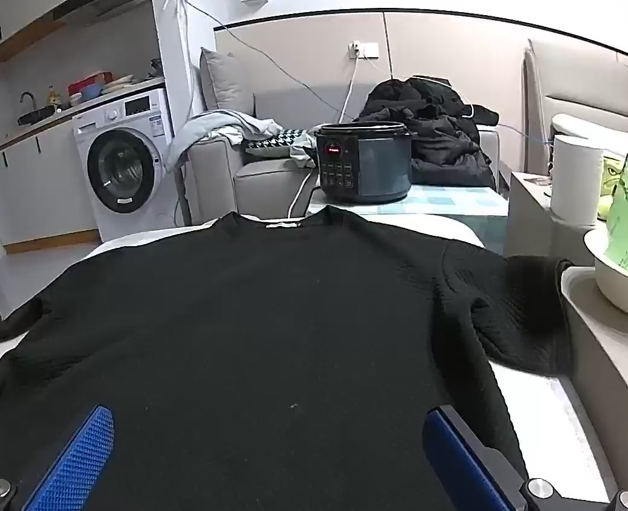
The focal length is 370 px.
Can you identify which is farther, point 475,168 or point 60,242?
point 60,242

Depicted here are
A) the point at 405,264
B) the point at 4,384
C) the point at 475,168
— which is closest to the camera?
the point at 4,384

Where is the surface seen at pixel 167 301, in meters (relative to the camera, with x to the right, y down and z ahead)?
(-0.151, 0.045, 0.363)

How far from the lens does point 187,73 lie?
1772 millimetres

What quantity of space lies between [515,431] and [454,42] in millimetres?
2543

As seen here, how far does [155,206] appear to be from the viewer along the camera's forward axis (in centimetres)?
201.3

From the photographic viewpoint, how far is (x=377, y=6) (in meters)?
2.02

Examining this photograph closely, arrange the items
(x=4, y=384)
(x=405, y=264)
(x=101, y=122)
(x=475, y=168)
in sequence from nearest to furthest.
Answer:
(x=4, y=384), (x=405, y=264), (x=475, y=168), (x=101, y=122)

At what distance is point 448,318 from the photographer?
30.2cm

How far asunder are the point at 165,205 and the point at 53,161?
1097 mm

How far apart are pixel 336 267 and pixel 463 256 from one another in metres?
0.16

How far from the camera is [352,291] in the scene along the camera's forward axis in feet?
1.28

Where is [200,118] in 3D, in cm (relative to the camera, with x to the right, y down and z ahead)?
(-52.5, -67.7, 165.9)

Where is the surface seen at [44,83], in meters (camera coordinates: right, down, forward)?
(-2.279, -1.641, 2.406)

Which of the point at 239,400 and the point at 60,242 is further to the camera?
the point at 60,242

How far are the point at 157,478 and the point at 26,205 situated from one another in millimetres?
3127

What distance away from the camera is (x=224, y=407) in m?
0.24

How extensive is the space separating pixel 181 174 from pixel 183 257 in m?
1.63

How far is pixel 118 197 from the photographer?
2.01 m

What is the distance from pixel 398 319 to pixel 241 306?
15.1 cm

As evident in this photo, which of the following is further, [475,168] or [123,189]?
[123,189]

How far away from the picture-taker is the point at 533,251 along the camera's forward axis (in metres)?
0.57

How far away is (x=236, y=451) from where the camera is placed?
8.24 inches
